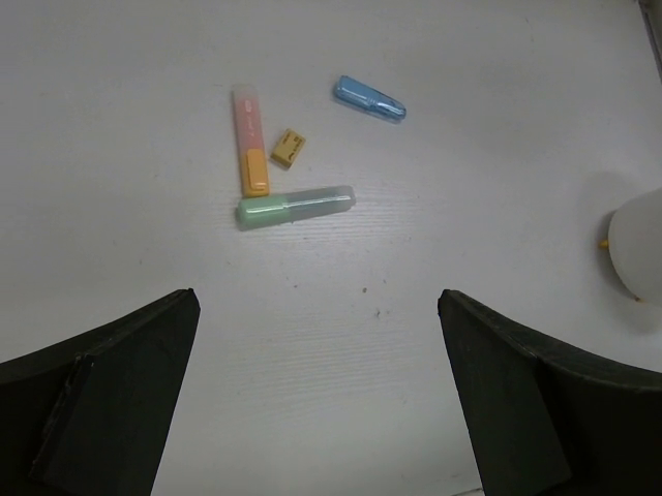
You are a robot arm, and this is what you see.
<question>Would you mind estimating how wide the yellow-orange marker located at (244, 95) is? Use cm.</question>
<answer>2.5 cm</answer>
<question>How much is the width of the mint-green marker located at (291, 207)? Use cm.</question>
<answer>2.5 cm</answer>
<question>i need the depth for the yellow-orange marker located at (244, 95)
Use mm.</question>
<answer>397 mm</answer>
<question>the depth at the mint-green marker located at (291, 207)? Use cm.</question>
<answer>38.2 cm</answer>
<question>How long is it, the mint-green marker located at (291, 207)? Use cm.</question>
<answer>11.9 cm</answer>
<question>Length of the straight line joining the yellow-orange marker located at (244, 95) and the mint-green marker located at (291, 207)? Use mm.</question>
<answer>122 mm</answer>
